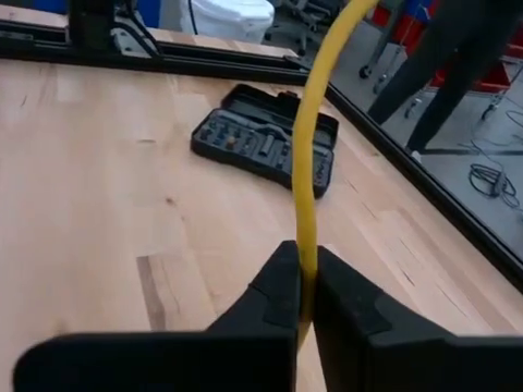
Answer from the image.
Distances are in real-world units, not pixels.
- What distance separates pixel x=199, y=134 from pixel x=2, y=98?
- Taking depth into account, pixel x=199, y=134 and pixel x=2, y=98 are 20.2 cm apart.
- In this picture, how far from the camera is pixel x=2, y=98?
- The distance from the camera to pixel x=2, y=98 is 36.9 cm.
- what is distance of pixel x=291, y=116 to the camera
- By my estimate, pixel x=291, y=116 is 50.0 cm from the camera.
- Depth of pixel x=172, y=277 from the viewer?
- The range from the camera to pixel x=172, y=277 is 26.1 cm.
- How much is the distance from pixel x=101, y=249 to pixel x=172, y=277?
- The vector from pixel x=101, y=249 to pixel x=172, y=277 has a length of 5.8 cm.
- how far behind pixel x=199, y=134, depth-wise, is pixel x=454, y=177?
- Depth-wise, pixel x=454, y=177 exceeds pixel x=199, y=134 by 185.0 cm.
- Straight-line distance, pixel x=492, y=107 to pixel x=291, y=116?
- The actual distance between pixel x=492, y=107 and pixel x=291, y=116 is close to 369.1 cm.
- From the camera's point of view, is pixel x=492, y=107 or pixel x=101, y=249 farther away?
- Between pixel x=101, y=249 and pixel x=492, y=107, the more distant from the lens is pixel x=492, y=107.
